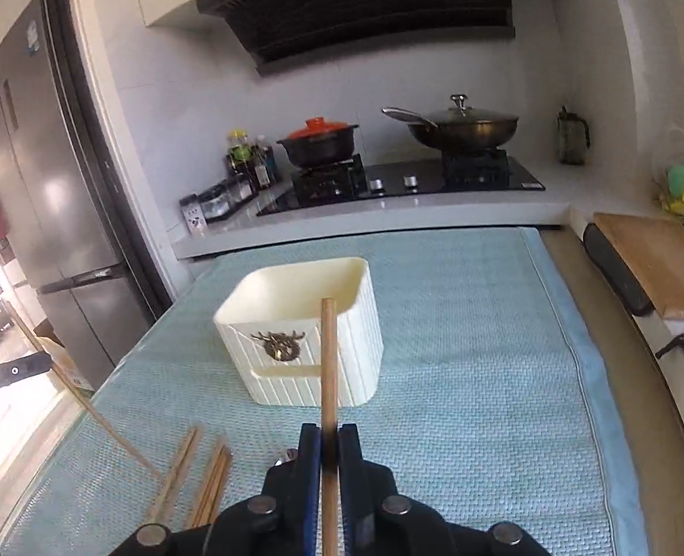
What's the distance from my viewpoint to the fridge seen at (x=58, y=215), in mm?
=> 941
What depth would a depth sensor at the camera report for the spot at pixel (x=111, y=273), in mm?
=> 1000
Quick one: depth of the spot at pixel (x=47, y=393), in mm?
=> 1962
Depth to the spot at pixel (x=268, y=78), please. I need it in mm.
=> 1201
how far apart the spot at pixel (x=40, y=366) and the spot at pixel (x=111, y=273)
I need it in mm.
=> 927
